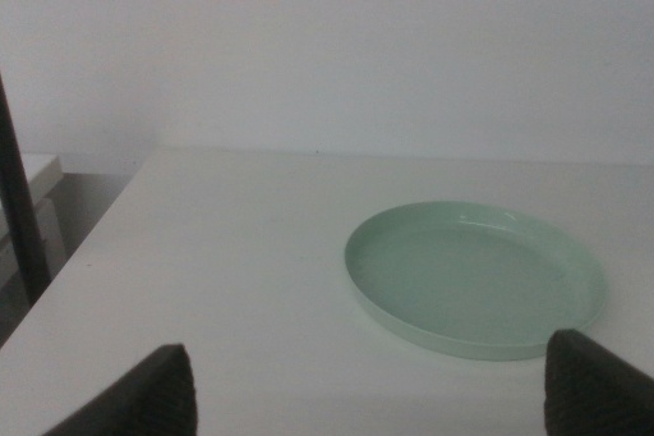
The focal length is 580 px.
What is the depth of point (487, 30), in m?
0.562
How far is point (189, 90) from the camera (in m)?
0.592
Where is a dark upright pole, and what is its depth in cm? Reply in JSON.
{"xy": [5, 152], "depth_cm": 37.5}
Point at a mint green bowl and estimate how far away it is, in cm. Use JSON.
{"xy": [477, 275], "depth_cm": 43.0}
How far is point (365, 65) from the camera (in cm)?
57.9
